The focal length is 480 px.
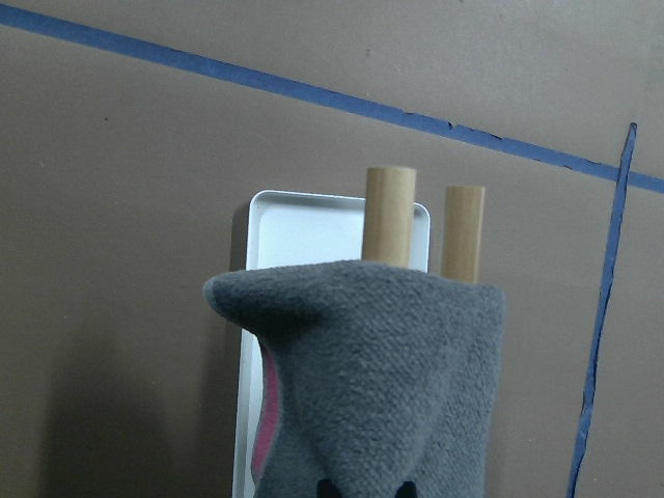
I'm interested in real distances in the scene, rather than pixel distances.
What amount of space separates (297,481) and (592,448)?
28.4cm

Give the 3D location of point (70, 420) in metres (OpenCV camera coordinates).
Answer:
(-0.137, 0.088, 0.252)

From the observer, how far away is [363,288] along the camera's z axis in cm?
12.9

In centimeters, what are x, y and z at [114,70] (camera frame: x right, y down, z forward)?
(-11.4, -9.5, 25.3)

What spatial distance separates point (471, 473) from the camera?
148 millimetres

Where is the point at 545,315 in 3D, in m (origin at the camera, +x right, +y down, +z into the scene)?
(0.141, 0.043, 0.321)

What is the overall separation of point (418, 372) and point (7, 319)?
0.220m

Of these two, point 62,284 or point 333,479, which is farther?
point 62,284

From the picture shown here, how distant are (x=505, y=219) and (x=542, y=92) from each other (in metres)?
0.087

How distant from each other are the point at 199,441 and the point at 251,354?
0.055 meters

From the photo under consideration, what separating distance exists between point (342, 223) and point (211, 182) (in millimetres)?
78

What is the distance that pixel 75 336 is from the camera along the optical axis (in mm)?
251

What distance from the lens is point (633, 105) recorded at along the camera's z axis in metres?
0.334

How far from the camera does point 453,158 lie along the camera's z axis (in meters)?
0.302

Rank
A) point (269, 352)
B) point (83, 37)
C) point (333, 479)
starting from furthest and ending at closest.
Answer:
point (83, 37) > point (269, 352) > point (333, 479)

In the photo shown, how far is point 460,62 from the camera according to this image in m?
0.301

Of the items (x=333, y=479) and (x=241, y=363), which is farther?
(x=241, y=363)

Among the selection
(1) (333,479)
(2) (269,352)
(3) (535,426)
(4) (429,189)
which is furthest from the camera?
(3) (535,426)

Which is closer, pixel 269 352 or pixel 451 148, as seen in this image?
pixel 269 352

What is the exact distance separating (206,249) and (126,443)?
4.43 inches

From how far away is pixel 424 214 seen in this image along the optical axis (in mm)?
291

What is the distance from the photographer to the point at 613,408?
0.336 metres

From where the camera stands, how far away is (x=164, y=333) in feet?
0.860
